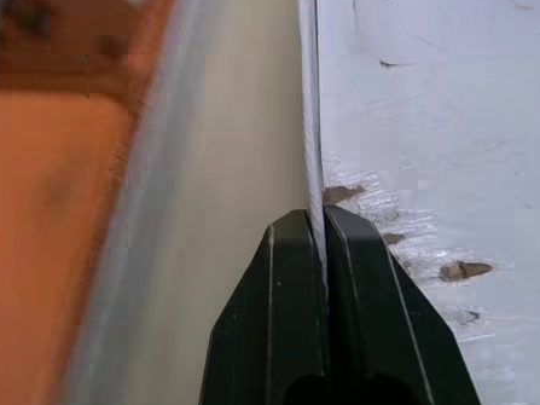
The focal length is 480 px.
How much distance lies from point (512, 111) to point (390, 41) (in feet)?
0.110

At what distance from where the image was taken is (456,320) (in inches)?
3.73

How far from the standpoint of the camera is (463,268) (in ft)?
0.320

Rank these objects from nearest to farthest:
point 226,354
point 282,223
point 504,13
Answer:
point 226,354
point 282,223
point 504,13

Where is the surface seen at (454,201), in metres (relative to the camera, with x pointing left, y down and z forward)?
(-0.040, 0.000, 0.102)

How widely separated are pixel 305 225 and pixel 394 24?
0.219 feet

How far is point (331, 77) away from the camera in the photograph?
0.115 metres

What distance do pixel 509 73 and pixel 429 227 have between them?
44mm

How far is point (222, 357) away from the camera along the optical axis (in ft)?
0.201

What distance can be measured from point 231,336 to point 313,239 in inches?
0.89

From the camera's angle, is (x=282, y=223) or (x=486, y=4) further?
(x=486, y=4)

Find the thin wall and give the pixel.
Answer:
(312,143)

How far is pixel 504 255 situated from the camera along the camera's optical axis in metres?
0.097

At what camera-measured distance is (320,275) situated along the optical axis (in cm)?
7.4

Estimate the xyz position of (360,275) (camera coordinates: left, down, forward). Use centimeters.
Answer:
(-1.3, 1.1, 6.9)

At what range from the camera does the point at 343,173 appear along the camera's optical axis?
0.107 metres

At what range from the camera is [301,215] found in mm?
88

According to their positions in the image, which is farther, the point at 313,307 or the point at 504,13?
the point at 504,13
